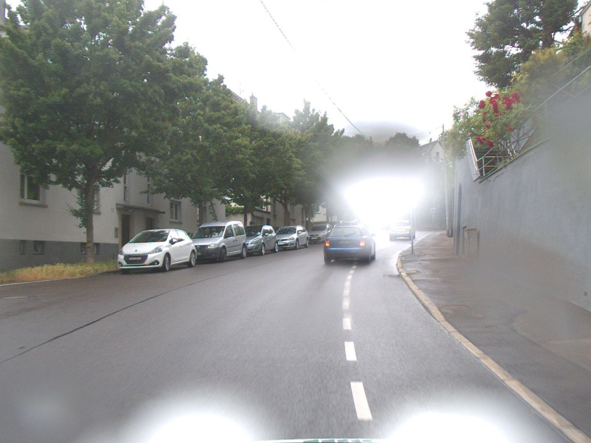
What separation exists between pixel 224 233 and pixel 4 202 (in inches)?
350

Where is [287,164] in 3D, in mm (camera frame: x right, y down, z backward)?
(-506, -3534, -38944)

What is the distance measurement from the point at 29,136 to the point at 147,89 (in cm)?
394

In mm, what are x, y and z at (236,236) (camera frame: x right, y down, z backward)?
(-2792, 664, -28285)

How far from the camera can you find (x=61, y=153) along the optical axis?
63.4ft

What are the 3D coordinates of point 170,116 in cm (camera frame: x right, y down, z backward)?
(-505, -404, -2429)

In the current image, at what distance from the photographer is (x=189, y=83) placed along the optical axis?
21.4 m

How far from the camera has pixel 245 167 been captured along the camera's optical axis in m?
35.6

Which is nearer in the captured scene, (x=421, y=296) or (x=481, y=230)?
(x=421, y=296)

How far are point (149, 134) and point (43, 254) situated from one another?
6.46 meters

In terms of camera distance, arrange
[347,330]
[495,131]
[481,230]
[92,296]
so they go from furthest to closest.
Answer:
1. [481,230]
2. [495,131]
3. [92,296]
4. [347,330]

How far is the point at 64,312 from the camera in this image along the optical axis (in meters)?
9.76

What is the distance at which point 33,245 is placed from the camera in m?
24.1

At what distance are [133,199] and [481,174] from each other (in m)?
18.4

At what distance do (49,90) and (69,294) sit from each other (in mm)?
9650

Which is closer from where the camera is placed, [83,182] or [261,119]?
[83,182]

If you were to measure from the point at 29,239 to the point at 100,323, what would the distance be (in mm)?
16937

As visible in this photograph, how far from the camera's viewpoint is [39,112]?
63.0 feet

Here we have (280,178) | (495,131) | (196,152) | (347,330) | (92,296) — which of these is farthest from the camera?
(280,178)

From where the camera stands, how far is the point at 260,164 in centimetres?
3799

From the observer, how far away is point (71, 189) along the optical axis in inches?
872

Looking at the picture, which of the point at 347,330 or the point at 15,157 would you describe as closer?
the point at 347,330

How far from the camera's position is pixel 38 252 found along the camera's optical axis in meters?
24.8
